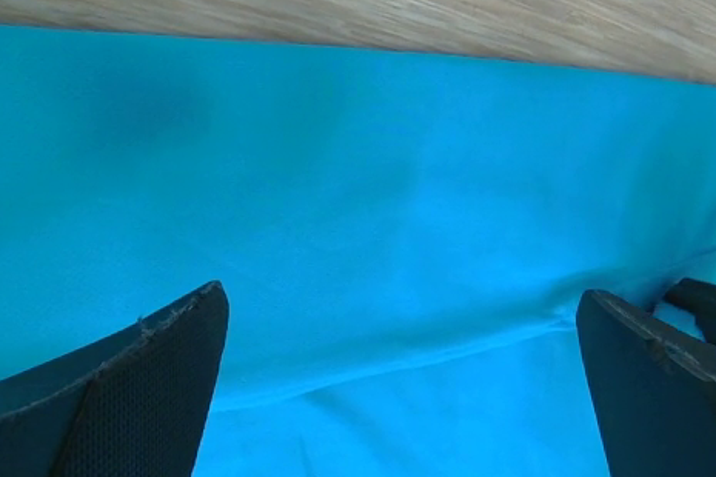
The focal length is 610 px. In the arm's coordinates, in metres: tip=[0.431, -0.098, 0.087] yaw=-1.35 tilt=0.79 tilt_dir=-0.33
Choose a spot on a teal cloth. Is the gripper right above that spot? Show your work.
Teal cloth: pixel (407, 219)
Going straight down, the gripper lands at: (312, 236)
Error right in the picture ~ 0.036 m
Error up in the picture ~ 0.002 m
Picture right, in the arm's axes = (cos(yaw), sin(yaw)) = (cos(-1.35), sin(-1.35)) = (0.219, -0.976)
Picture up, in the arm's axes = (-sin(yaw), cos(yaw)) = (0.976, 0.219)
Move = error right * picture right + error up * picture up = 0.036 * (0.219, -0.976) + 0.002 * (0.976, 0.219) = (0.010, -0.035) m
Goal = tip + move = (0.431, -0.098) + (0.010, -0.035) = (0.441, -0.133) m
Distance to move = sqrt(0.010**2 + (-0.035)**2) = 0.036 m
Lined up (within 0.02 m)? 0.036 >= 0.02, so no
